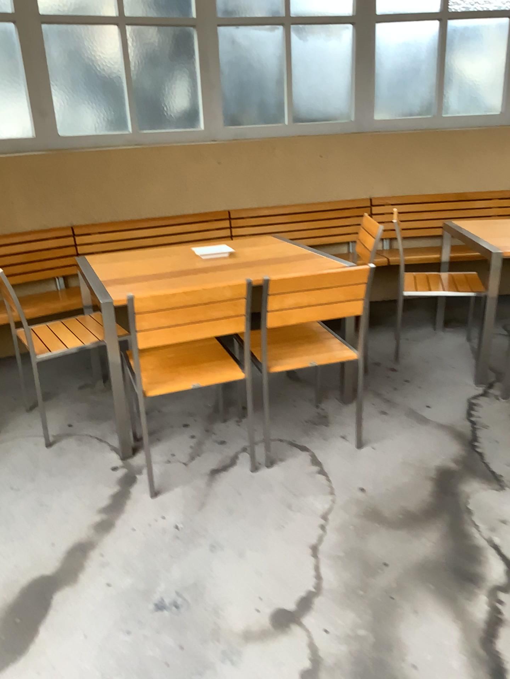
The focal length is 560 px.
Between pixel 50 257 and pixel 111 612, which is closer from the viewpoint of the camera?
pixel 111 612

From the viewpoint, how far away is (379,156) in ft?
13.8

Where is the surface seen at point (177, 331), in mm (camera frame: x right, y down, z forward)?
(-270, -2, 2010)

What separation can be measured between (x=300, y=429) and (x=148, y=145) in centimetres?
223

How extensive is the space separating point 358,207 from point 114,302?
261cm

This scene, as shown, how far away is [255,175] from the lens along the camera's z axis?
4051 mm

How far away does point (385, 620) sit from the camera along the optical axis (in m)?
1.64

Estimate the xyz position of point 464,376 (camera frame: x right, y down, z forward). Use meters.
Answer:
(1.19, 0.25, 3.17)

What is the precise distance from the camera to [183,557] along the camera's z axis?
1923mm

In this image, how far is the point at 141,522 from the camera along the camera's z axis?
2102 millimetres

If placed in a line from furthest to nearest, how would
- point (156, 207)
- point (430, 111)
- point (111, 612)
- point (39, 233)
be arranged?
1. point (430, 111)
2. point (156, 207)
3. point (39, 233)
4. point (111, 612)

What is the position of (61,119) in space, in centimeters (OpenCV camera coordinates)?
(-123, -136, 359)

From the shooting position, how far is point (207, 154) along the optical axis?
392 cm

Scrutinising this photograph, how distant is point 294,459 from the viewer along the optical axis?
8.10 ft

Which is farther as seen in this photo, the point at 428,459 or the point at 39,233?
the point at 39,233

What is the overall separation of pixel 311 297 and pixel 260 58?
2.54 metres

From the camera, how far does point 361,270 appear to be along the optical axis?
2410 millimetres

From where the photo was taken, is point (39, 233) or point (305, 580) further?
point (39, 233)

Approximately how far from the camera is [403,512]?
210 centimetres

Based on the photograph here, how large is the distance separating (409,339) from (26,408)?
2387 millimetres

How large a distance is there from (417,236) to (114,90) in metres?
2.34

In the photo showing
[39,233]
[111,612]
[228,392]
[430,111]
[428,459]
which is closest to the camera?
[111,612]

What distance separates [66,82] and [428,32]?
253 cm
